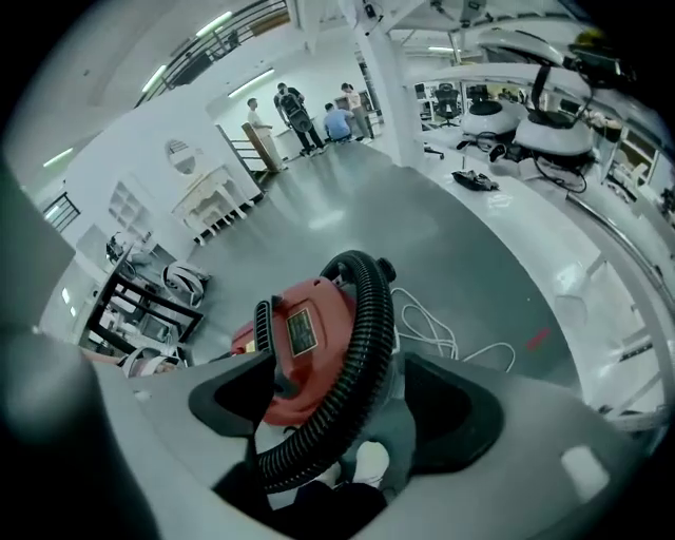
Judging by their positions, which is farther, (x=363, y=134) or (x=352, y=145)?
(x=363, y=134)

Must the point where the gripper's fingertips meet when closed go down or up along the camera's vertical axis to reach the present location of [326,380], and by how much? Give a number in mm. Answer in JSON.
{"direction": "down", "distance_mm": 69}

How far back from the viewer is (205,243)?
2.175 m

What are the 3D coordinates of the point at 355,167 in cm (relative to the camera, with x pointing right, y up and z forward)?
(21.8, 122.7, 164.4)

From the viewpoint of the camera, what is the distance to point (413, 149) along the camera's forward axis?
107.4 cm

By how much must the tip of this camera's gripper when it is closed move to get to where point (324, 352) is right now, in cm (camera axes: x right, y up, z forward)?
(-0.8, -4.2, 7.2)

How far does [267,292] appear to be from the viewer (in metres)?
0.949

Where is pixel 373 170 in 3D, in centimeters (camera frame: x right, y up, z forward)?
(36.8, 102.9, 141.7)

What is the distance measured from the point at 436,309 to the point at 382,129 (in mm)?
5060

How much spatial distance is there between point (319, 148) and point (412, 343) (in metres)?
4.300

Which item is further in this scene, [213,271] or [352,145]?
[352,145]

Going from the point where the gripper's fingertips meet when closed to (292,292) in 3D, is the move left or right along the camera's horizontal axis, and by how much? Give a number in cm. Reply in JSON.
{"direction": "left", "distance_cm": 6.6}

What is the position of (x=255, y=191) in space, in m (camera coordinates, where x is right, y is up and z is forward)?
(-1.244, 1.250, 2.134)

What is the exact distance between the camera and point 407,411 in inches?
15.23

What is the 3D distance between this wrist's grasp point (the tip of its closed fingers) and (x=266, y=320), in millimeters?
120

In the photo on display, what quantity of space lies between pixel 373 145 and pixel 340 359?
430.9 cm

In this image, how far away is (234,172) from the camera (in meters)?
1.834

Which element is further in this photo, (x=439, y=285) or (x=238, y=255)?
(x=238, y=255)

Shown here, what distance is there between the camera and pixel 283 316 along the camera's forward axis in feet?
0.776

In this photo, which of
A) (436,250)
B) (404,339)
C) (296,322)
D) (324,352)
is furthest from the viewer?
(436,250)

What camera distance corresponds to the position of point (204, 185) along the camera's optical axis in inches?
58.92

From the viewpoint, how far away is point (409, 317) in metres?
0.563

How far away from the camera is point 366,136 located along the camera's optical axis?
10.699 feet

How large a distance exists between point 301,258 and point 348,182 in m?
0.959

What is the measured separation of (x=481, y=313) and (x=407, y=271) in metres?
0.345

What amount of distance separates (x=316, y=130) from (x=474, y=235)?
4463 millimetres

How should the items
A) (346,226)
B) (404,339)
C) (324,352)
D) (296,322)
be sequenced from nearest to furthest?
1. (324,352)
2. (296,322)
3. (404,339)
4. (346,226)
